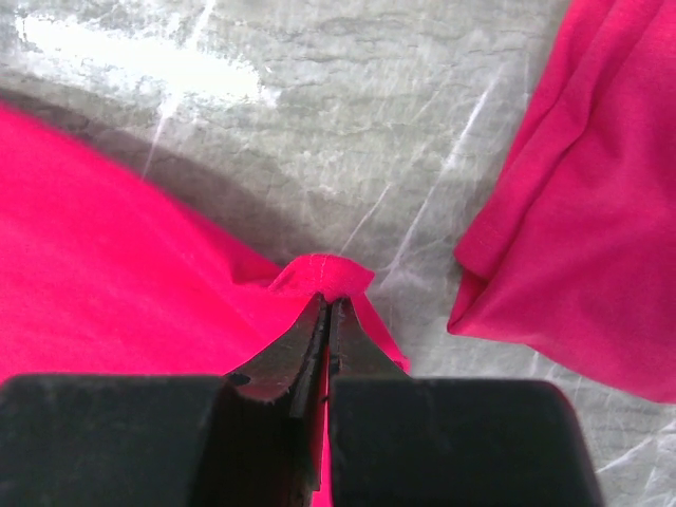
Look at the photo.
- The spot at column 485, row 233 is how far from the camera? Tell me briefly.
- Close to 17.1 cm.
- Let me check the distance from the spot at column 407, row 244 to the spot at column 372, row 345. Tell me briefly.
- roughly 9.9 cm
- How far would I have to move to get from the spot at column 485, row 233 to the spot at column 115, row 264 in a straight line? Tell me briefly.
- Just about 16.3 cm.
